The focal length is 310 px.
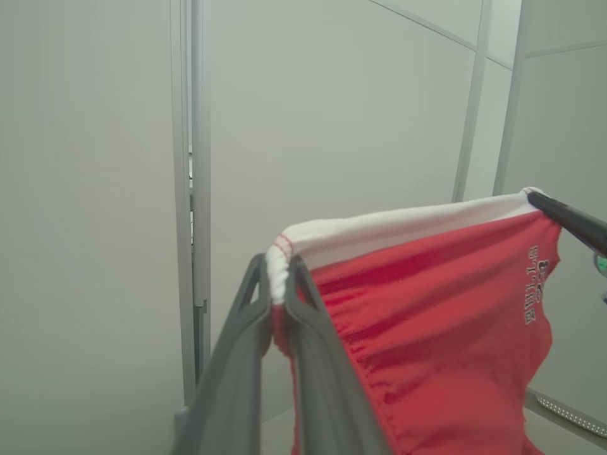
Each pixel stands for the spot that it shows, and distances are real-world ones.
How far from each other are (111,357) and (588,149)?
4.296 ft

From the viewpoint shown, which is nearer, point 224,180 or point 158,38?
point 158,38

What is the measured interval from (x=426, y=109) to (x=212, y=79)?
2.358 ft

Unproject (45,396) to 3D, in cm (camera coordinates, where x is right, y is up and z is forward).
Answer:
(-46.7, -30.7, 50.5)

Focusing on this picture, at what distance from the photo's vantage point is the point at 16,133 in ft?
1.411

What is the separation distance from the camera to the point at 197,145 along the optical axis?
0.607 metres

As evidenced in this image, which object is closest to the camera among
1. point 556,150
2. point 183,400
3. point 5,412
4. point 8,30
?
point 8,30

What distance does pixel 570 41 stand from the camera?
919mm

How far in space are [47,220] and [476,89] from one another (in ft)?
4.089

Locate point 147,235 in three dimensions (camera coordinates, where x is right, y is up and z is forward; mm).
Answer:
(-304, -15, 589)

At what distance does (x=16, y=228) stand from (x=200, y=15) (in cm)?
47.1

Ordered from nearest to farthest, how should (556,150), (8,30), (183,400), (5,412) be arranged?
(8,30)
(5,412)
(183,400)
(556,150)

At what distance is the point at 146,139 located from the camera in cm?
54.2

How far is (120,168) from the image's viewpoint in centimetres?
53.7

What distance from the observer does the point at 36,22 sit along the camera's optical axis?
411 mm

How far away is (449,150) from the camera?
3.660 feet

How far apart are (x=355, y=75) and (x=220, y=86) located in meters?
0.395

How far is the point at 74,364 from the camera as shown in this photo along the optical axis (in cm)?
53.0

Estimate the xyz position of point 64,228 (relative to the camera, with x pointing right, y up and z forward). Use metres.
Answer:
(-0.406, -0.001, 0.497)

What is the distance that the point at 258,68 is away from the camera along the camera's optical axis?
63.7cm

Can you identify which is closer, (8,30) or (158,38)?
(8,30)

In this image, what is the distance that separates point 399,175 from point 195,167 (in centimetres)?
69.0

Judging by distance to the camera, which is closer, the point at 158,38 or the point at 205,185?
the point at 158,38
